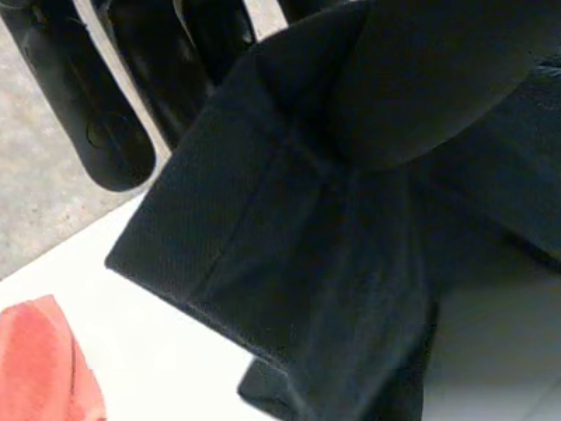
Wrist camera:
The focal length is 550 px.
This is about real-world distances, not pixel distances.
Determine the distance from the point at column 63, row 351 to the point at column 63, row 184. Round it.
Roughly 33cm.
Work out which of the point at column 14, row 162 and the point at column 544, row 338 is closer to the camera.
The point at column 544, row 338.
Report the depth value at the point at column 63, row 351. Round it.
Roughly 34cm.
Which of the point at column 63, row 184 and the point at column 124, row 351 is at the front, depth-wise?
The point at column 124, row 351.
